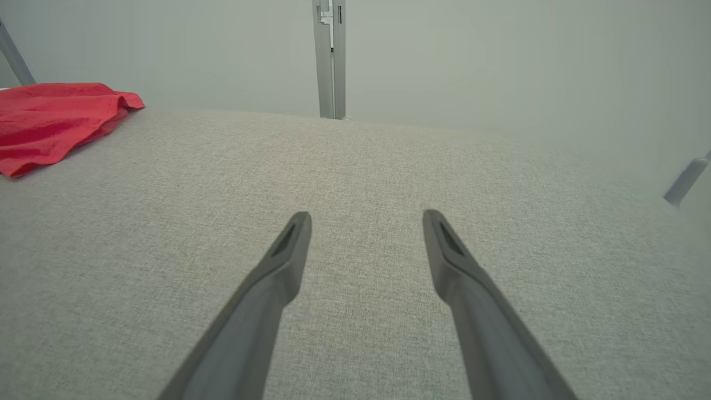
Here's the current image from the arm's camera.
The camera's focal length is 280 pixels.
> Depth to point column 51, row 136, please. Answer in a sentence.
The camera is 34.0 cm from point column 51, row 136.
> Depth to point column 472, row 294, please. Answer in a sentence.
The camera is 7.4 cm from point column 472, row 294.
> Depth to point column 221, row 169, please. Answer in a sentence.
The camera is 31.0 cm from point column 221, row 169.
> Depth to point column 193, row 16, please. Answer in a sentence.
The camera is 69.2 cm from point column 193, row 16.
